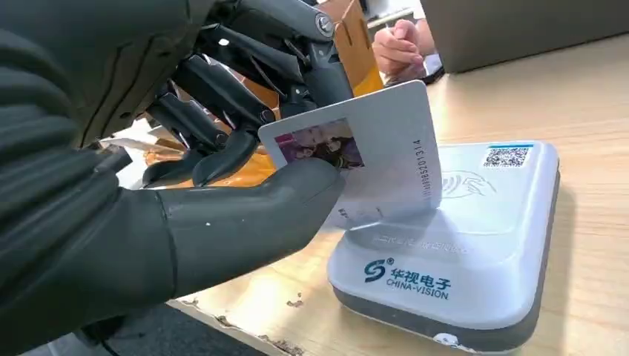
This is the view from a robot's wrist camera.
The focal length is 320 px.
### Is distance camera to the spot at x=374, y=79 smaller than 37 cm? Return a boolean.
true

